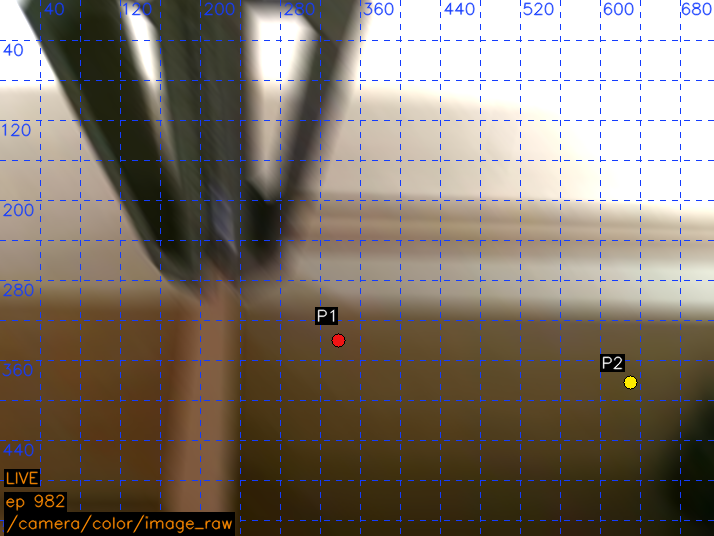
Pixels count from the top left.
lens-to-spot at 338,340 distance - 90.8 cm.
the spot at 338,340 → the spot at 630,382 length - 33.8 cm.
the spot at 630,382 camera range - 98.5 cm.
